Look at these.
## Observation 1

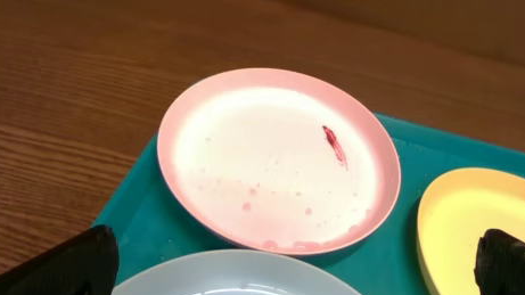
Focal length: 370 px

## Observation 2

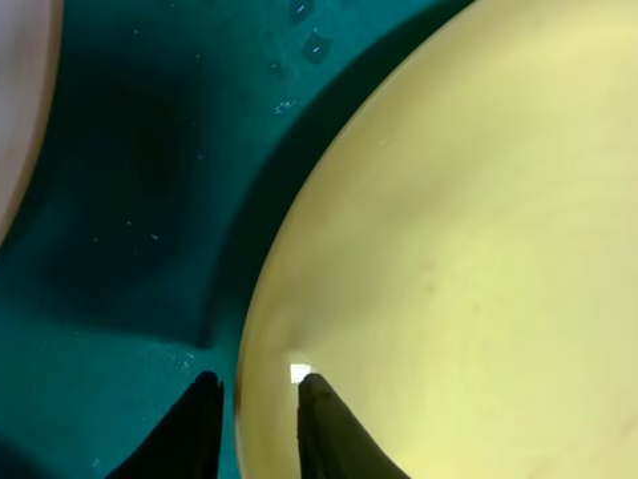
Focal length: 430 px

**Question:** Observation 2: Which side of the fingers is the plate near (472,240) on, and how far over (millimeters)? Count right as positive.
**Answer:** 50

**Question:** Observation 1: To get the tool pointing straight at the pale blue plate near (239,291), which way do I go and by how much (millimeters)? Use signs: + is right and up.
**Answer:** [-32, -108]

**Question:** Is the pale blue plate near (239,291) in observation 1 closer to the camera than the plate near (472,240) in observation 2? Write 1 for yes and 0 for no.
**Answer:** 0

